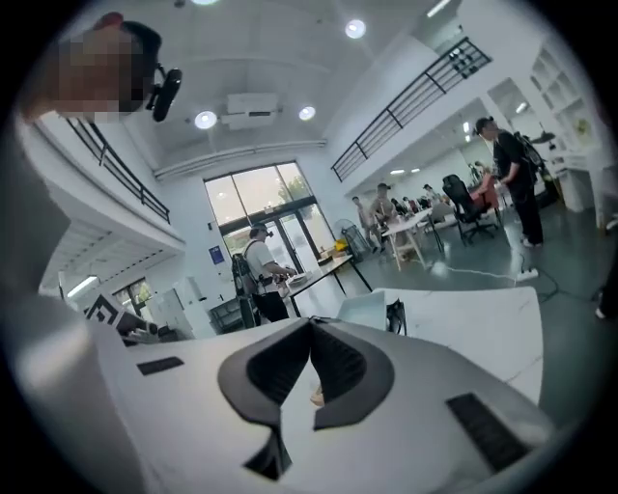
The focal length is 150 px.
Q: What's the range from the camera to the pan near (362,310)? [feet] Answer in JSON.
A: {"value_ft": 1.5}
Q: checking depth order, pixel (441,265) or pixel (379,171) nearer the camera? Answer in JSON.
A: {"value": "pixel (441,265)"}
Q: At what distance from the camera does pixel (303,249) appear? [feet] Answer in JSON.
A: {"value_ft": 15.1}
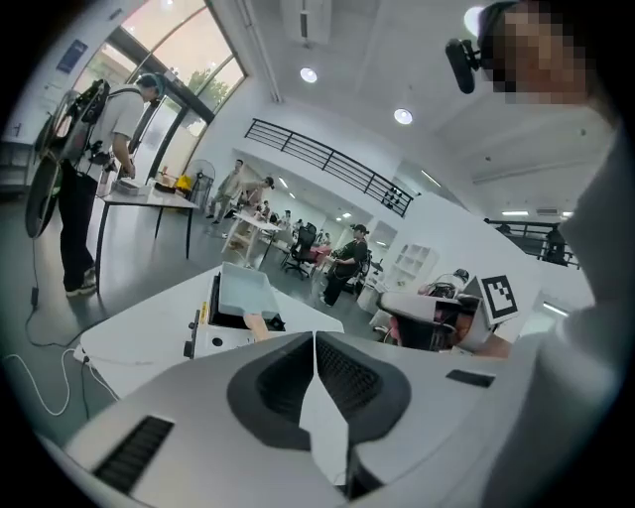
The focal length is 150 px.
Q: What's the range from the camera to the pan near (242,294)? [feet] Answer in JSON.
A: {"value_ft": 1.4}
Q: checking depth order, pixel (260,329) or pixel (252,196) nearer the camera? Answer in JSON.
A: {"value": "pixel (260,329)"}
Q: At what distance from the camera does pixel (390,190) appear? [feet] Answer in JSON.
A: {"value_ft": 13.8}
